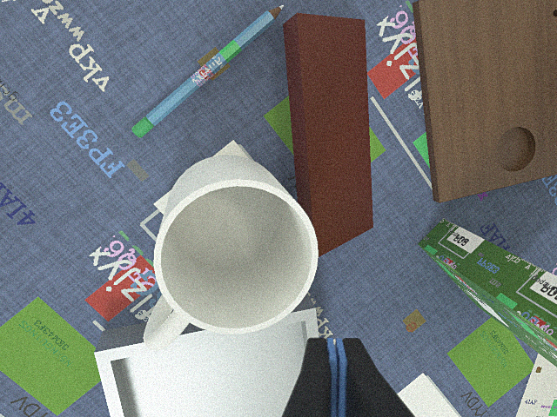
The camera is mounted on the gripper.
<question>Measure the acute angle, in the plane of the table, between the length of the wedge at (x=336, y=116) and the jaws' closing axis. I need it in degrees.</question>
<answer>85°</answer>
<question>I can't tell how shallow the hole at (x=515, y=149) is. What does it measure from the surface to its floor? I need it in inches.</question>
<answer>0.3 in</answer>
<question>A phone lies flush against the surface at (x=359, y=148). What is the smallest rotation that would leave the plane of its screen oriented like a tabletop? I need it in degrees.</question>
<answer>40°</answer>
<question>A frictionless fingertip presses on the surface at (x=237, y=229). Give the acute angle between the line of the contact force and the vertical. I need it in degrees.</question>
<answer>0°</answer>
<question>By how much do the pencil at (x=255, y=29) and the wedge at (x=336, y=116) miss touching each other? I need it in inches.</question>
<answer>0.2 in</answer>
